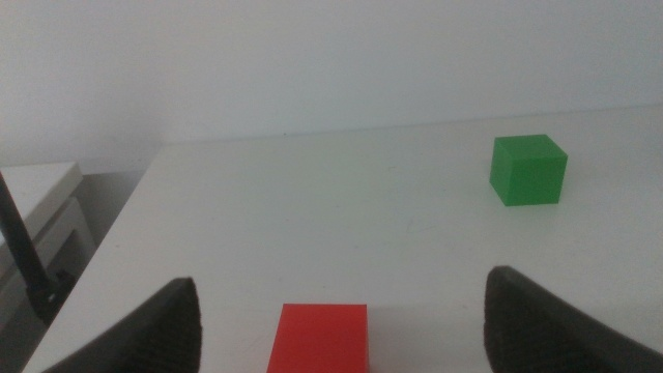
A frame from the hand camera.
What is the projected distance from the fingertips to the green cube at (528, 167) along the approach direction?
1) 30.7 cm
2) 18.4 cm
1
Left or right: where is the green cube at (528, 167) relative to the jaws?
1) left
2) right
2
